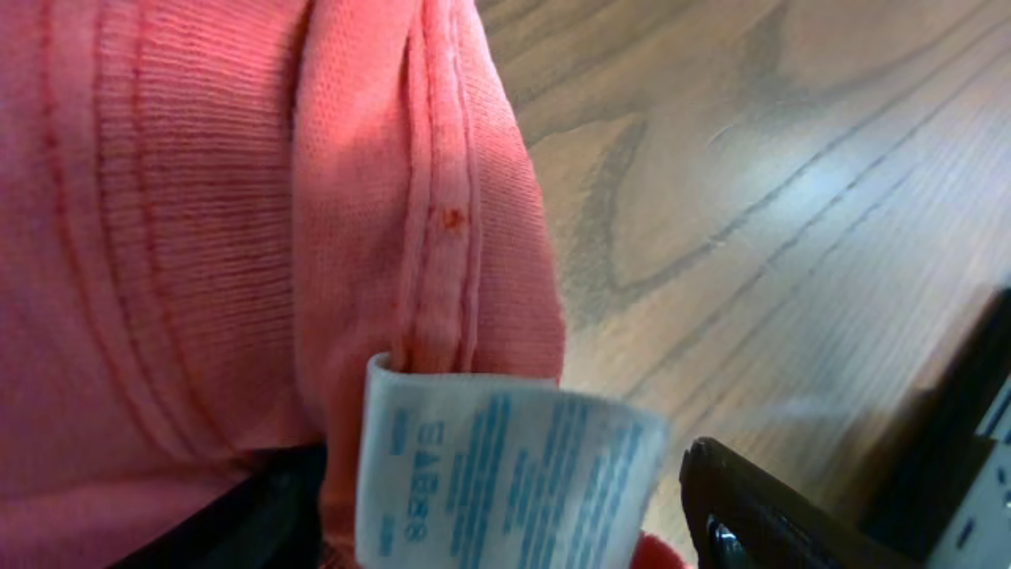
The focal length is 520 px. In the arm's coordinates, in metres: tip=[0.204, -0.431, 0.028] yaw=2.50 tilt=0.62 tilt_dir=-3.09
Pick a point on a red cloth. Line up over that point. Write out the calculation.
Red cloth: pixel (272, 223)
Spot straight below the gripper: (434, 411)
Offset right in the image ≈ -0.036 m
Offset up in the image ≈ 0.045 m
Image right, in the arm's axes = (cos(yaw), sin(yaw)) = (cos(2.50), sin(2.50)) = (-0.801, 0.598)
Image up, in the arm's axes = (-sin(yaw), cos(yaw)) = (-0.598, -0.801)
Move = offset right · image right + offset up · image up = -0.036 · (-0.801, 0.598) + 0.045 · (-0.598, -0.801) = (0.002, -0.058) m
Target = tip + move = (0.204, -0.431) + (0.002, -0.058) = (0.206, -0.489) m
Distance to move = √(0.002² + (-0.058)²) = 0.058 m
Already lined up (within 0.02 m)? 0.058 ≥ 0.02, so no
